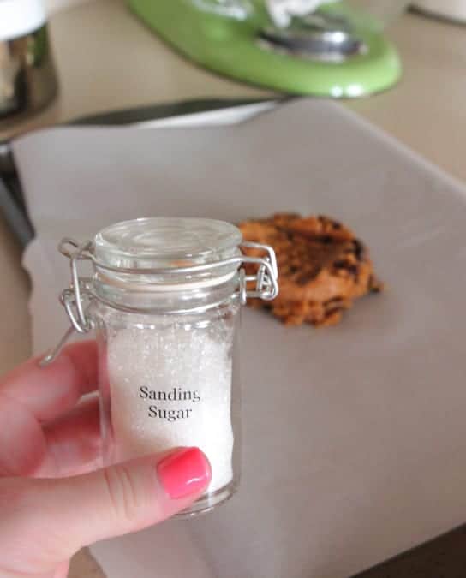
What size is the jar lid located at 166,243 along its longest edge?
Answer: around 1.8 inches
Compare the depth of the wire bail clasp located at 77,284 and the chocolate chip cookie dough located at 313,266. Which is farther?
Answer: Farther: the chocolate chip cookie dough
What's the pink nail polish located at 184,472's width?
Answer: It measures about 0.6 inches.
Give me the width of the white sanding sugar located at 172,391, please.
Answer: 1.6 inches or so.
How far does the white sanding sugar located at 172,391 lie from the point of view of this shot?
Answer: Looks like 12.8 inches.
